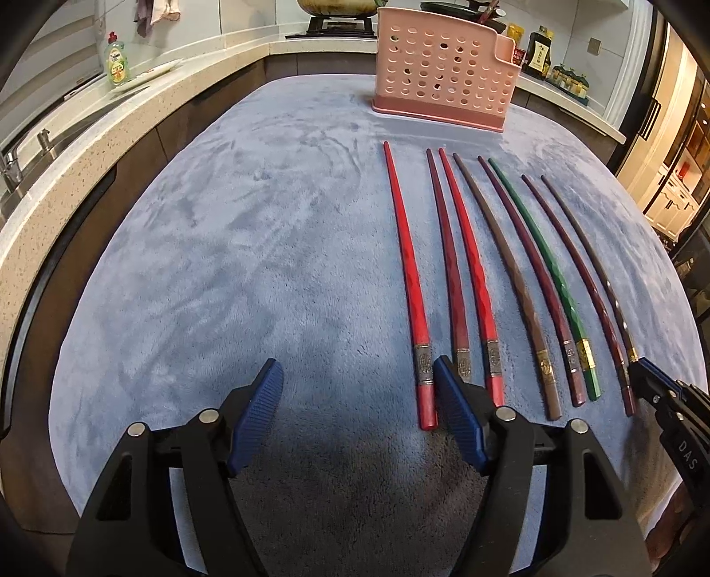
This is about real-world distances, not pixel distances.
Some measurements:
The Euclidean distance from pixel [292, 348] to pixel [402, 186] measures 14.5cm.
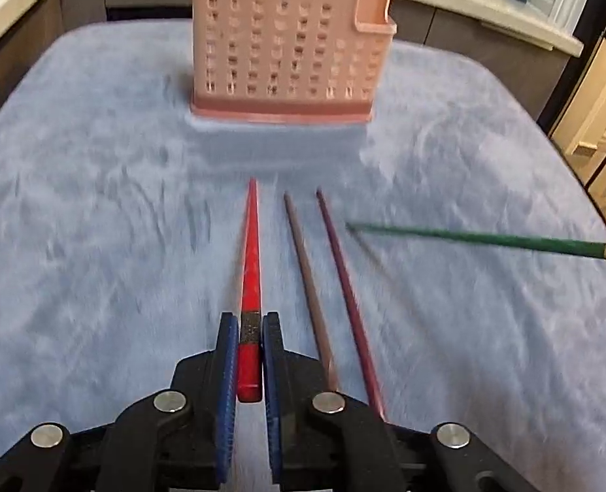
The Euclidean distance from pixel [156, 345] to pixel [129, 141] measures 19.5cm.
